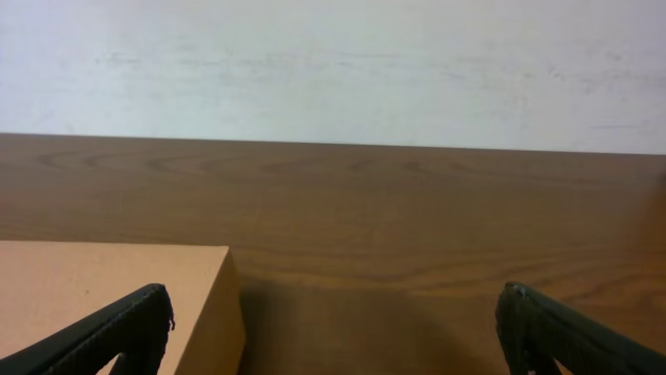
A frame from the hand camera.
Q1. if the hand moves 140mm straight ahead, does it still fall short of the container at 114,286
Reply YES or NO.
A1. NO

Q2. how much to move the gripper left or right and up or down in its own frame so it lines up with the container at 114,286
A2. left by 129mm, then down by 67mm

